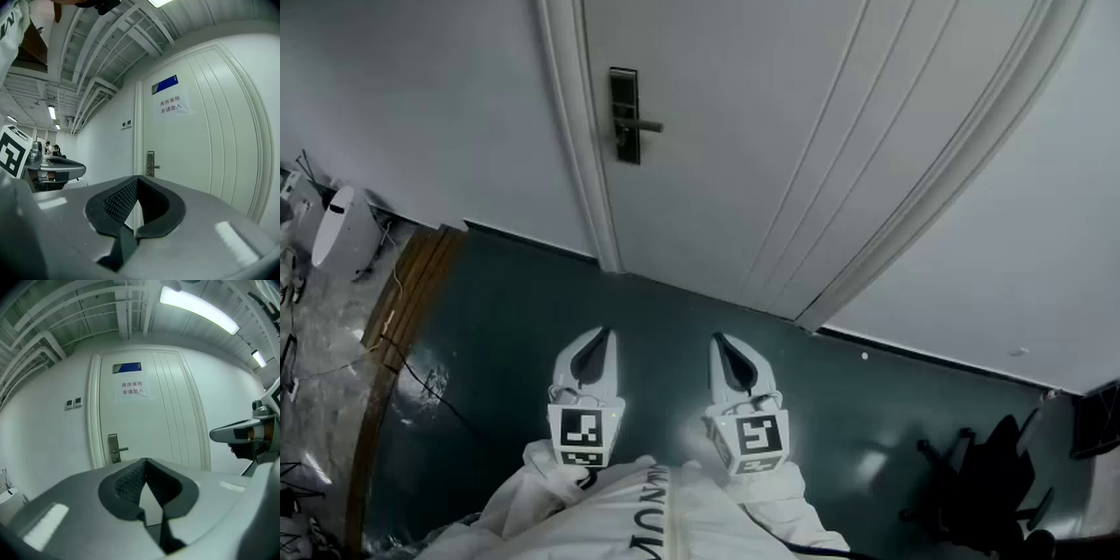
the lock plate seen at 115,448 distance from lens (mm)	622
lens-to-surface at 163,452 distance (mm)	631
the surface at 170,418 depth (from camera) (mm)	672
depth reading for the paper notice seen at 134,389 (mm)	699
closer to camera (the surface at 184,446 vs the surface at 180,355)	surface at 184,446
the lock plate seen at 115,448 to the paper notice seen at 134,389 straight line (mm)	523
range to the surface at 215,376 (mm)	741
